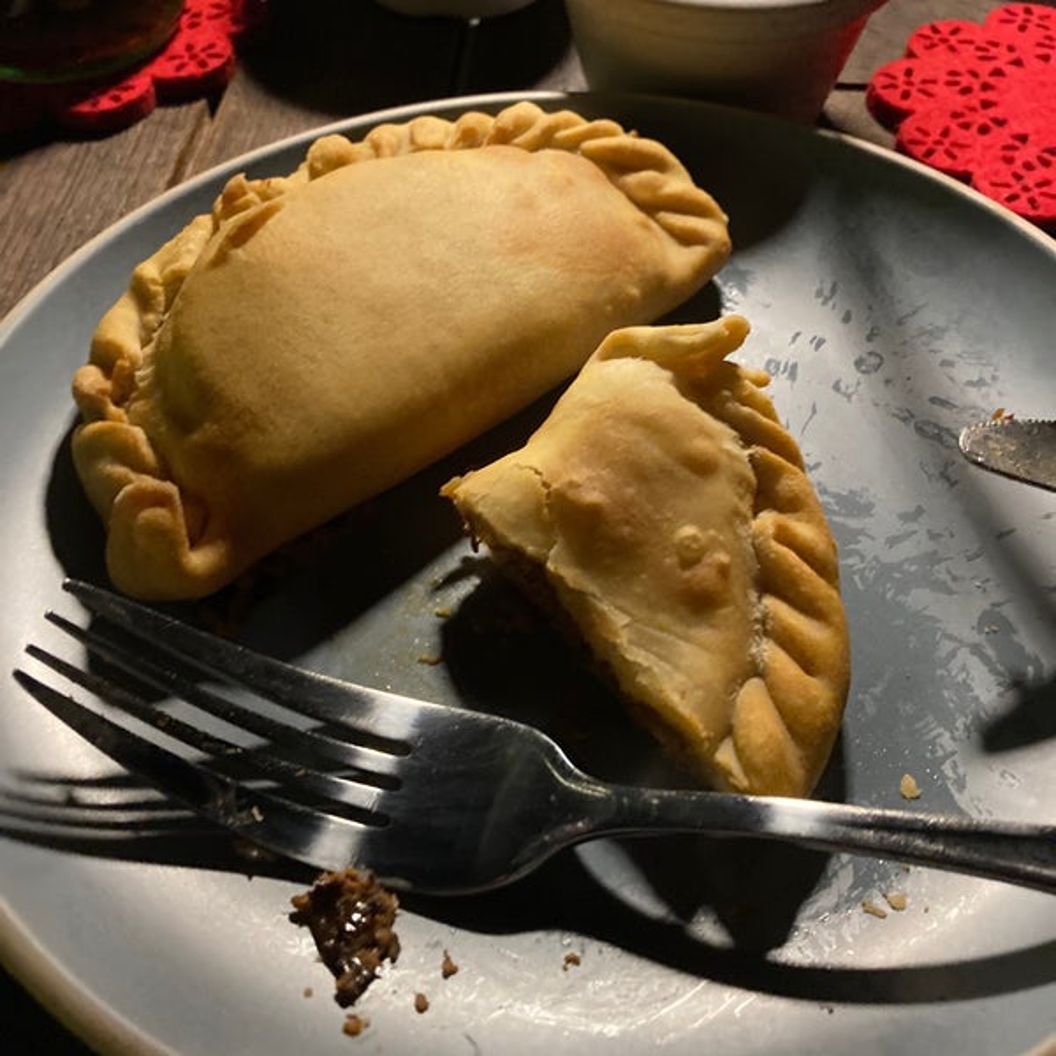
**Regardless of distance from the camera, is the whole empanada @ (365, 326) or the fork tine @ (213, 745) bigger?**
the whole empanada

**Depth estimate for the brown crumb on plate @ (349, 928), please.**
0.244 m

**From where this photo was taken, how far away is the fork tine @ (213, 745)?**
0.256 m

